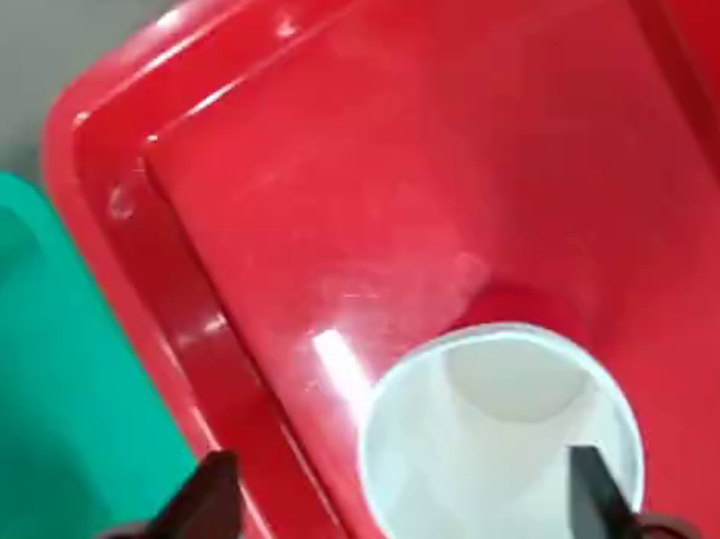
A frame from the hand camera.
How far is the red tray at (688, 338) beyond where the jaws currently end, along the gripper axis, in metres? Leave out the unit.
=> 0.074
Follow the gripper's pointing line: does it get within 0.01m of the red cup at (486, 458)?
=> No
To get the red tray at (688, 338) straight ahead of the gripper, up or down in its camera view?
=> up
